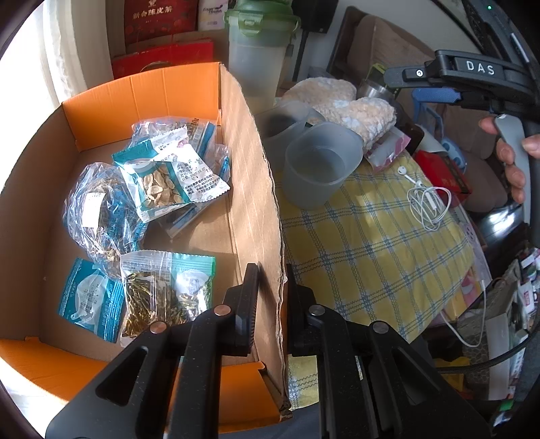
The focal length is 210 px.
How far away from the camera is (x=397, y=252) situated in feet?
0.642

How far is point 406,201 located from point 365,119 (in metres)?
0.126

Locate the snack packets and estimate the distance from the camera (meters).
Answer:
(169, 182), 0.154 meters

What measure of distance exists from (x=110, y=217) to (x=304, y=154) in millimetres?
184

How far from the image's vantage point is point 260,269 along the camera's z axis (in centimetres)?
10.9

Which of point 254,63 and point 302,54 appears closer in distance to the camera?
point 254,63

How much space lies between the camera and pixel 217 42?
0.460 metres

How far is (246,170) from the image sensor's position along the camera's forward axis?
13.1 cm

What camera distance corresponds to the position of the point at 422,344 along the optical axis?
0.453 ft

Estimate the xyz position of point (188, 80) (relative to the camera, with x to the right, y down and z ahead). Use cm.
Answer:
(-9.4, -16.2, 19.3)

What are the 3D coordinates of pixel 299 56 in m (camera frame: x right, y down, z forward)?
(0.146, -0.758, 0.759)

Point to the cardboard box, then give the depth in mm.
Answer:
[257,189], 111 mm

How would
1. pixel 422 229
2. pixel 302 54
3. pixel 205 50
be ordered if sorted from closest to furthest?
pixel 422 229 → pixel 205 50 → pixel 302 54

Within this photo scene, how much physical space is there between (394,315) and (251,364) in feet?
0.449

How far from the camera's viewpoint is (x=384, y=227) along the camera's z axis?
0.212m

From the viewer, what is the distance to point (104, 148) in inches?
8.47

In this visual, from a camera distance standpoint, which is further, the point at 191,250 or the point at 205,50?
the point at 205,50

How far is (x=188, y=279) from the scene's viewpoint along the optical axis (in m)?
0.141

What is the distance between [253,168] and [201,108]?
175 mm
